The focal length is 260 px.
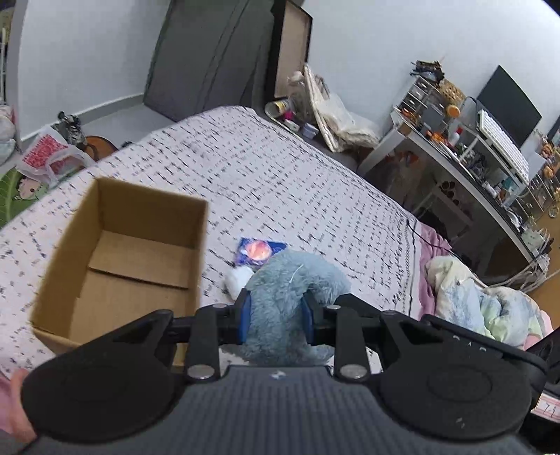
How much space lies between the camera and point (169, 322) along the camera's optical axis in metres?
0.086

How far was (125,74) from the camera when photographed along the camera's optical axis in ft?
3.641

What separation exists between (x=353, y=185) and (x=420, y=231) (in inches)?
9.95

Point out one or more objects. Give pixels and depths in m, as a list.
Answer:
- white black-flecked cover [280,182]: 0.561 m
- crumpled blanket [473,298]: 0.436 m
- blue packet [259,249]: 0.375 m
- dark wardrobe [210,60]: 1.141 m
- cluttered desk [473,147]: 0.751 m

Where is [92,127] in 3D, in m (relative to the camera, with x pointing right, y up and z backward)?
(-1.009, 0.579, -1.065)

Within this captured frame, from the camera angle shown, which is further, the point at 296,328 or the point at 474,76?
the point at 474,76

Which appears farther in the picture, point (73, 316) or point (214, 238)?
point (214, 238)

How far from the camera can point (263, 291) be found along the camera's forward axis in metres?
0.142

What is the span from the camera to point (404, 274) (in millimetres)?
504

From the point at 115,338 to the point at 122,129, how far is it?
4.867 ft

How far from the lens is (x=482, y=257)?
1.057 meters

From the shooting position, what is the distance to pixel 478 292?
0.467m

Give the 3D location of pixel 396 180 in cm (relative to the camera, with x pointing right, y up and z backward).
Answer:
(50.0, 22.3, -100.7)

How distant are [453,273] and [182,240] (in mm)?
554

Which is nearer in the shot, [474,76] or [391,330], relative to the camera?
[391,330]

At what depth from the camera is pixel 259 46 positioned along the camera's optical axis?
0.730 m

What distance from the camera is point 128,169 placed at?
39.2 centimetres

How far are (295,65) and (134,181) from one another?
0.865m
